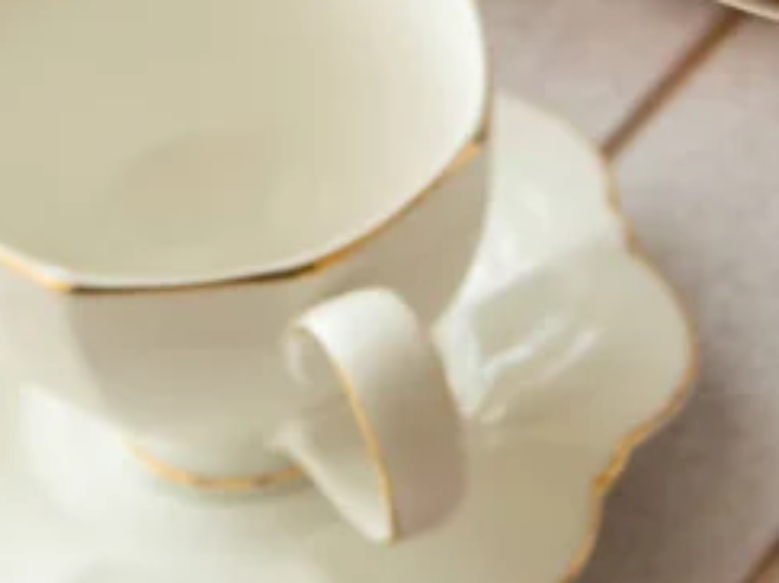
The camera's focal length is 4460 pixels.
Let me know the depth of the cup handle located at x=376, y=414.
62.0cm
